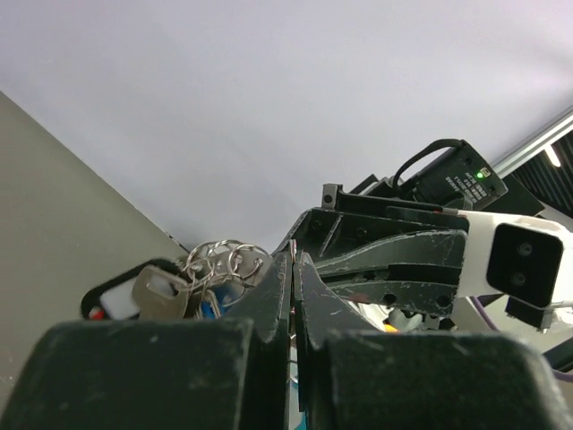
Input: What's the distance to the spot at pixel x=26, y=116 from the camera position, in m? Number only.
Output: 0.628
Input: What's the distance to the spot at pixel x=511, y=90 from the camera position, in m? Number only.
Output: 0.717
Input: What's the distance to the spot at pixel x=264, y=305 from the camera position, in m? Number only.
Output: 0.088
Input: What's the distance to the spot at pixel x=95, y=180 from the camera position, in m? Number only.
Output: 0.672
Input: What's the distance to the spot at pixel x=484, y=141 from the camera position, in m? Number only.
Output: 0.760
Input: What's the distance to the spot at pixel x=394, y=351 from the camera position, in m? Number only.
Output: 0.032
